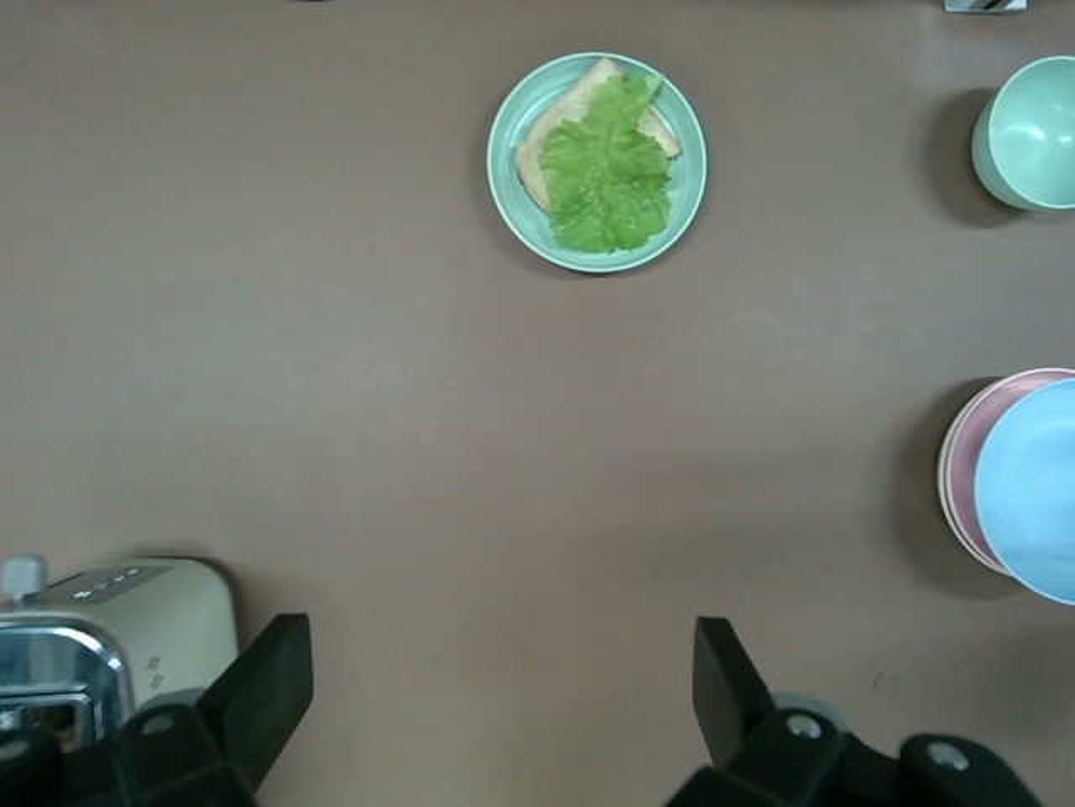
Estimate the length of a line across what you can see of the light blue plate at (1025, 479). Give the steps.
Real span ≈ 17.0 cm
Edge pixels: (1024, 397), (1024, 584)
Apparent span = 584 - 397 = 187 px
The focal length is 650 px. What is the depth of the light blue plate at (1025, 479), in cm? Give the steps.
Depth = focal length * real span / apparent span = 650 * 17.0 / 187 = 59.1 cm
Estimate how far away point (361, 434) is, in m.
0.60
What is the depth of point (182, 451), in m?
0.59
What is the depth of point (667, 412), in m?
0.61
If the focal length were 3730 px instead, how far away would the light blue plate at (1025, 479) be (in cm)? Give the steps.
Depth = focal length * real span / apparent span = 3730 * 17.0 / 187 = 339.1 cm
